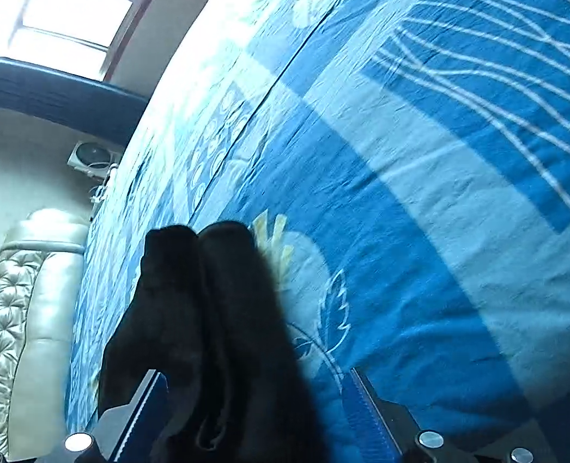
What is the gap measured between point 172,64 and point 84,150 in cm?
183.6

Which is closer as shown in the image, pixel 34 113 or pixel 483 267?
pixel 483 267

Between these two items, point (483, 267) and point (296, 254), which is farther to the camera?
point (296, 254)

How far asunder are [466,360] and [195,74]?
0.747 m

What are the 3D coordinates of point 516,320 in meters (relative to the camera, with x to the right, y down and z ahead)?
(0.079, 0.025, 0.090)

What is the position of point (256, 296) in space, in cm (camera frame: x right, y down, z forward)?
(-1.6, 3.8, 19.2)

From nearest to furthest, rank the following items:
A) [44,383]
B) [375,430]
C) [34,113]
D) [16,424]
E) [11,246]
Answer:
[375,430] → [16,424] → [44,383] → [11,246] → [34,113]

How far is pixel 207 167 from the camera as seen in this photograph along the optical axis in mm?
382

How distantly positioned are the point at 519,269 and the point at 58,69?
135.02 inches

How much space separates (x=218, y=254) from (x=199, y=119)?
350mm

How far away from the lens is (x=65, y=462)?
0.167 ft

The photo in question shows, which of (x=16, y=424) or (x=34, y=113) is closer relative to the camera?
(x=16, y=424)

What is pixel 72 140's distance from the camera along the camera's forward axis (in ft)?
8.949

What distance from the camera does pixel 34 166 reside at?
2367 mm

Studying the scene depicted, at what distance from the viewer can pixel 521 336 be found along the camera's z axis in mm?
86

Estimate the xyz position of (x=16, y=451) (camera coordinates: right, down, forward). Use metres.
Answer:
(-1.033, 0.793, 0.747)

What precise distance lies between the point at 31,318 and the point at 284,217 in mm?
1644

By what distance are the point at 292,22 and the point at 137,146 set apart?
3.304 feet

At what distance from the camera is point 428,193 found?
5.37 inches

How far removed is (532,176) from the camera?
0.098 metres

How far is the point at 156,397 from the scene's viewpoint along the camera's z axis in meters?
0.096

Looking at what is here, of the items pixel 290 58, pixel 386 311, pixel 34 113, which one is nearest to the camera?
pixel 386 311

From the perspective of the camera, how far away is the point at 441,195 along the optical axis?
13.0 cm
